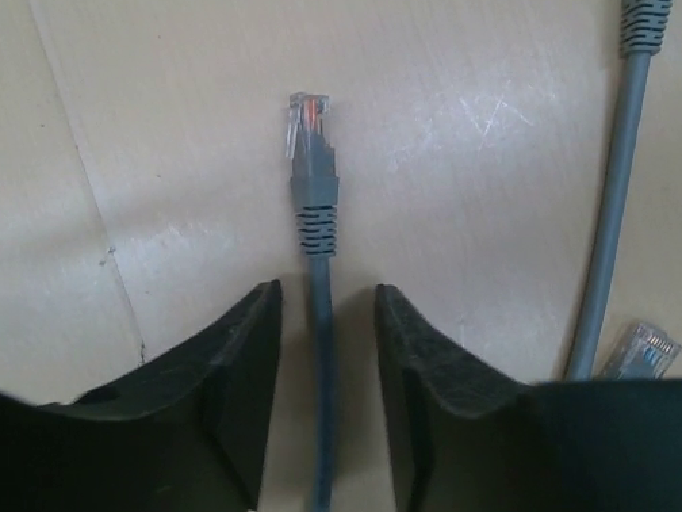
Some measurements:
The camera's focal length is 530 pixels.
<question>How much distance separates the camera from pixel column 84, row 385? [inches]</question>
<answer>~5.9 inches</answer>
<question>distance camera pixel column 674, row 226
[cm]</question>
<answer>~15.8 centimeters</answer>
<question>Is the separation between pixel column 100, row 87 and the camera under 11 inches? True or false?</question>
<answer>true</answer>
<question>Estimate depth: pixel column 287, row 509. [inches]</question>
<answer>~6.2 inches</answer>
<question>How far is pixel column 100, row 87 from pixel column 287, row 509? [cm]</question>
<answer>~13.1 centimeters</answer>
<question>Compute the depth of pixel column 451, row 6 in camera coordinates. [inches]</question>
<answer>~5.9 inches</answer>
